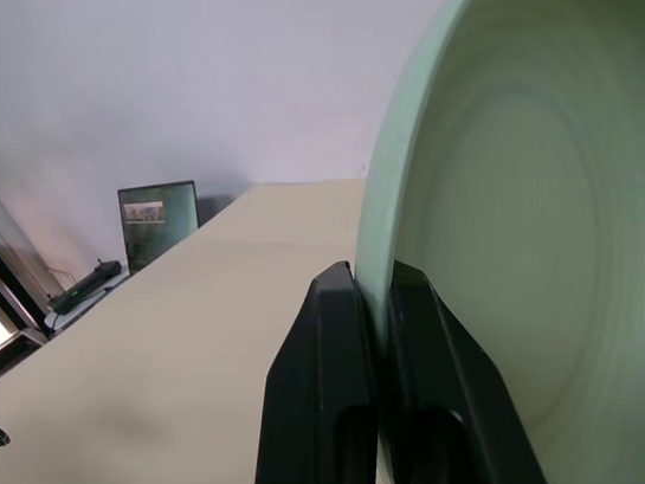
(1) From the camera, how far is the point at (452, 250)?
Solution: The camera is 0.129 m from the point at (452, 250).
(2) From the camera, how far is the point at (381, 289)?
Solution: The camera is 0.075 m from the point at (381, 289).
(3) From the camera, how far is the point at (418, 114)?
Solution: The camera is 0.075 m from the point at (418, 114).
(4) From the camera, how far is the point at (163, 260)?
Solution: The camera is 0.748 m from the point at (163, 260).
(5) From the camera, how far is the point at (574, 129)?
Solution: The camera is 0.163 m from the point at (574, 129).
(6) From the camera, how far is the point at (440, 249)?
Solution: The camera is 0.125 m from the point at (440, 249).
